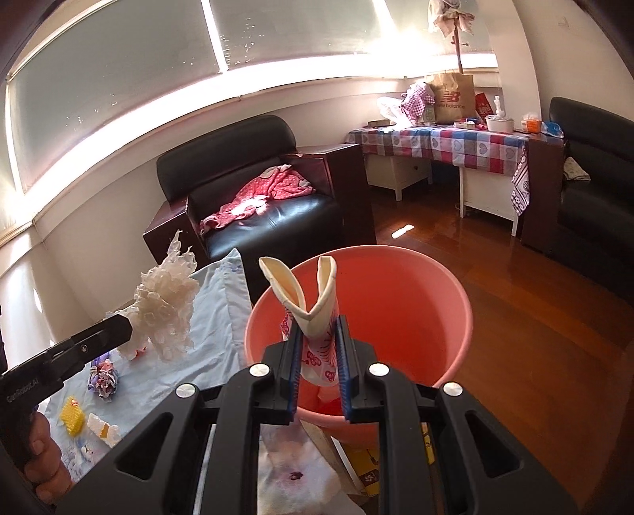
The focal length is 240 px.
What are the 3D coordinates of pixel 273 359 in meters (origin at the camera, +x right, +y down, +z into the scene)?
(-0.017, 0.038, 0.088)

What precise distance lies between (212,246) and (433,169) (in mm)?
1743

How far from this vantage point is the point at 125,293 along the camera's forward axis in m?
1.27

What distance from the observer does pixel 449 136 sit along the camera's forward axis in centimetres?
102.6

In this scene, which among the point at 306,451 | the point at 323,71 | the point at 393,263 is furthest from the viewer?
the point at 323,71

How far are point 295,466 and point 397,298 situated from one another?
238mm

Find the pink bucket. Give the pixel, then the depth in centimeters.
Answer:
[415,300], 29.2 centimeters

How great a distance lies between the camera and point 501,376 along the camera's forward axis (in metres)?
0.51

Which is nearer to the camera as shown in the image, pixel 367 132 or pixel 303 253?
pixel 303 253

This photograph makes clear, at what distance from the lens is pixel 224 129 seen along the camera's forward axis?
1.17m

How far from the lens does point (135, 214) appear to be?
1.14 m

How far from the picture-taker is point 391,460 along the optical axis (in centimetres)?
4.1

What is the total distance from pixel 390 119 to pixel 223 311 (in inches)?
67.26

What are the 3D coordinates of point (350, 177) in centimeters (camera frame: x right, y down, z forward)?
(13.5, -34.1, 95.4)

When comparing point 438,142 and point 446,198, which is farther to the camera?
point 446,198

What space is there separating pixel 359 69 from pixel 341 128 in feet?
1.81

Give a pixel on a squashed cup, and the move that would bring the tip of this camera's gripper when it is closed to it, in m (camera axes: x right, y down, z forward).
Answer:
(312, 312), offset (-0.003, -0.015, -0.030)

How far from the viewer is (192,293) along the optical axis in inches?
6.61

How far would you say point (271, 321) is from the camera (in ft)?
0.89
